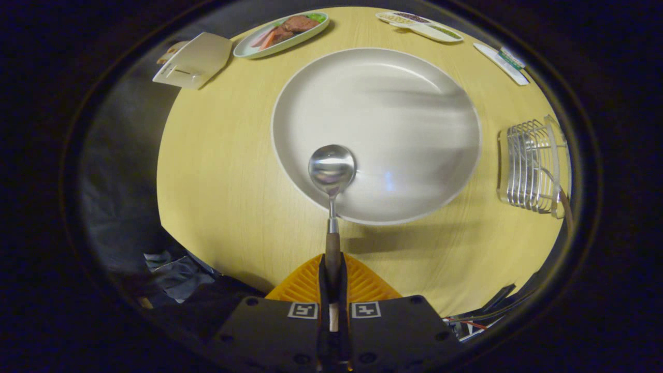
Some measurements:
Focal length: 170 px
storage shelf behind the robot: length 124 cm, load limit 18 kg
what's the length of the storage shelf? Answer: The storage shelf is 124 cm long.
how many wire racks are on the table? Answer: just one
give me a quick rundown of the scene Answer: A gripper with orange ridged fingers is holding a metal utensil over a big round pale plate on a light wood-look table. Smaller dishes, one with reddish-brown food, sit along the far edge, and a wire rack is on the right. The view is a round fisheye image with dark surroundings.
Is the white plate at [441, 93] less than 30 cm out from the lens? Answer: Yes
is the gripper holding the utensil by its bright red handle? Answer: The handle isn't red, it's a dull brownish grey.
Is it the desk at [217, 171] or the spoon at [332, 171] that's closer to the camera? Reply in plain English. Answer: Comparing the desk at [217, 171] with the spoon at [332, 171], the nearer to the camera is the spoon.
